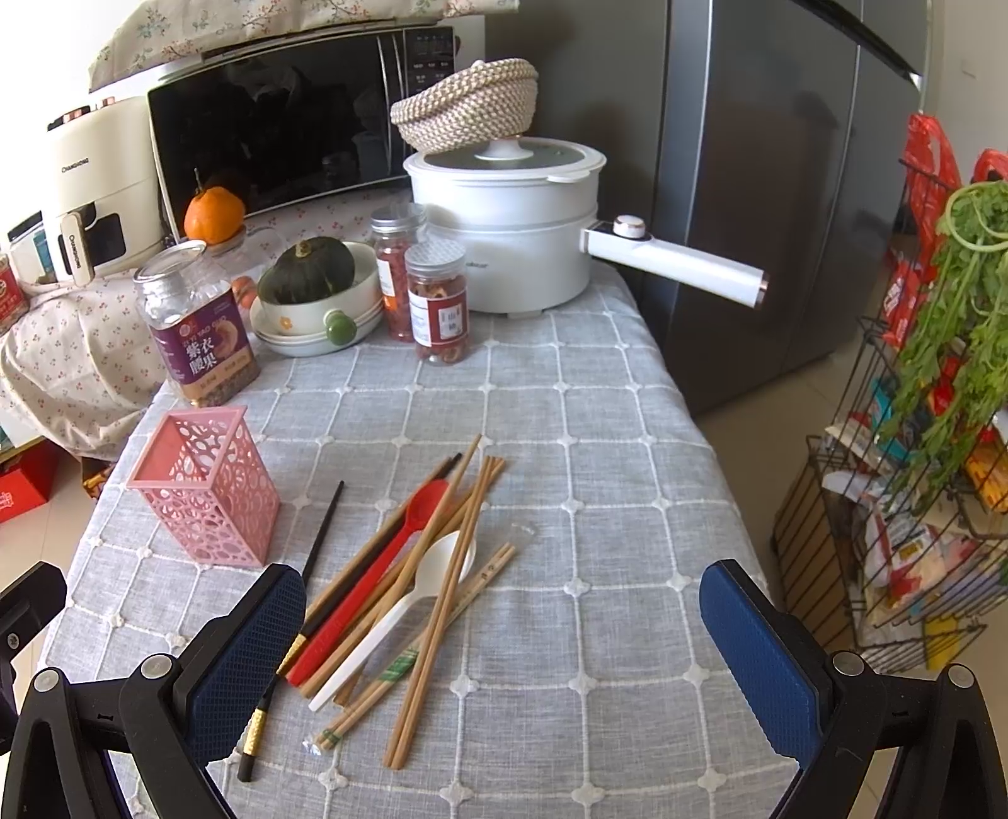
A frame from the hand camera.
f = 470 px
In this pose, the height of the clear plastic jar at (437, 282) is 0.119 meters.
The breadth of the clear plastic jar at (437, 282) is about 0.055 meters.
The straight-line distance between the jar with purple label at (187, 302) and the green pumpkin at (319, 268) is 0.151 meters.
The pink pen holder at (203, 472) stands 0.099 meters high.
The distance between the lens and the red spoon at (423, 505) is 0.344 meters.
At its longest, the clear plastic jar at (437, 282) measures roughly 0.130 meters.
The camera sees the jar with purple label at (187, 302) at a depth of 0.360 meters.
